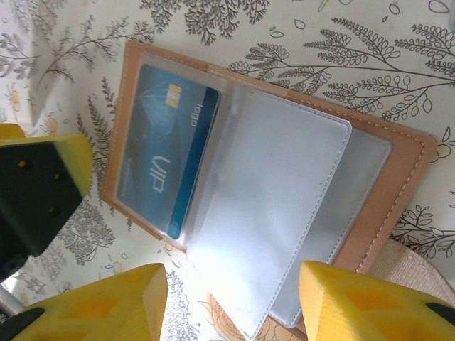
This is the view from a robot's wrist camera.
In a nearest-first ordering of the tan wallet and the blue card at x=174, y=108 by distance from the camera, would placing the blue card at x=174, y=108 first be correct or wrong? Return JSON.
Answer:
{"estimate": "wrong"}
Turn the photo upside down with a half-turn. Is the tan wallet then to the left or right of the blue card at x=174, y=108? Return JSON.
Answer:
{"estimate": "left"}
To hold on to the tan wallet for as long as possible while panning, which way should the camera go, left or right? Return JSON.
Answer:
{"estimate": "right"}
